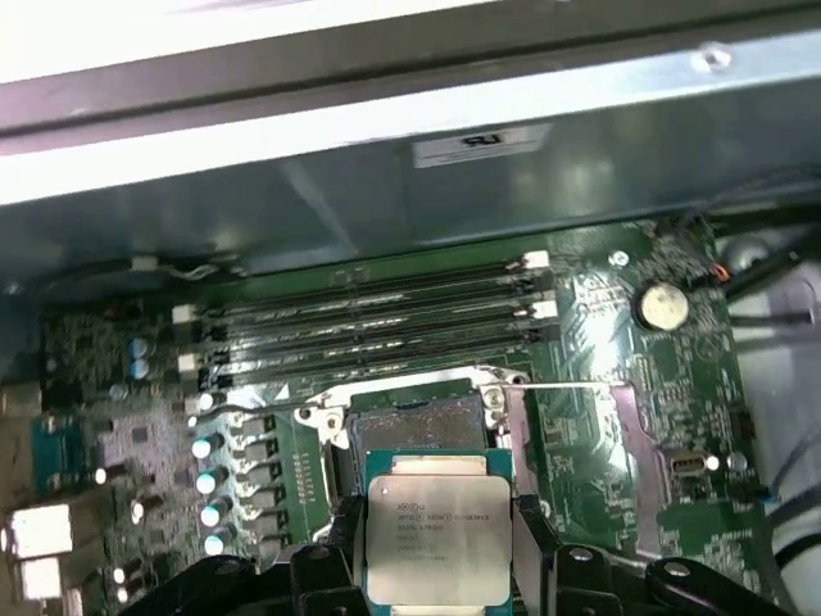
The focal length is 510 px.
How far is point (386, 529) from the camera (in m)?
0.151
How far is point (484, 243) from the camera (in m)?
0.222
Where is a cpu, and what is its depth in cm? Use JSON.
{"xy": [434, 539], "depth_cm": 15.0}
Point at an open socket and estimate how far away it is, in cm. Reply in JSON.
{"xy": [416, 416], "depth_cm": 21.9}
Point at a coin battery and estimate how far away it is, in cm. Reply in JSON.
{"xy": [662, 307], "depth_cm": 21.6}
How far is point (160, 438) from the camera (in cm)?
22.5
